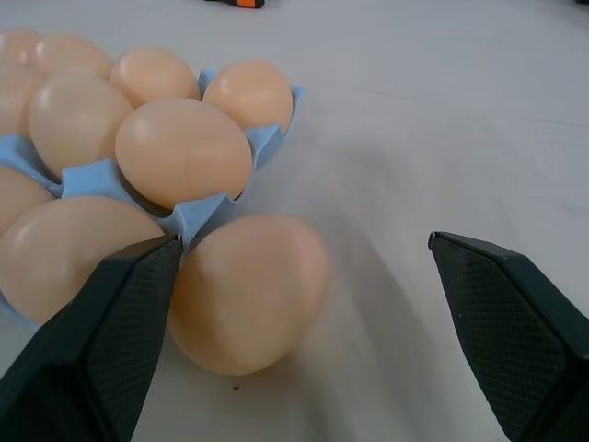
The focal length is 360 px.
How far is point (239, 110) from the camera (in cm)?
15.4
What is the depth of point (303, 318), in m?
0.097
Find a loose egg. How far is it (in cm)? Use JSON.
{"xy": [247, 289], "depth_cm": 9.1}
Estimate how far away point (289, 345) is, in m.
0.098
